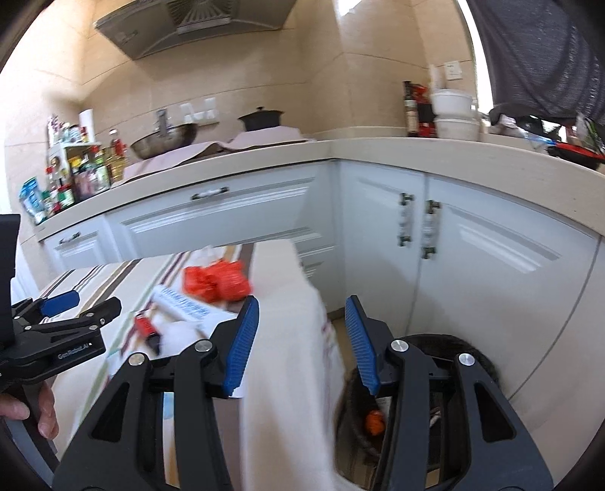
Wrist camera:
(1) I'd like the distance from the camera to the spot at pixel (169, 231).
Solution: Depth: 65.7 centimeters.
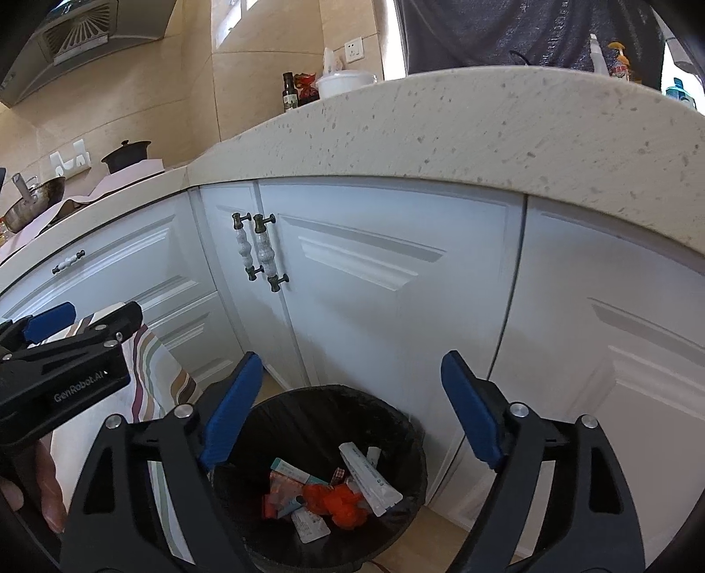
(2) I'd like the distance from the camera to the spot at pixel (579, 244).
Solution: Depth: 10.8 centimeters.
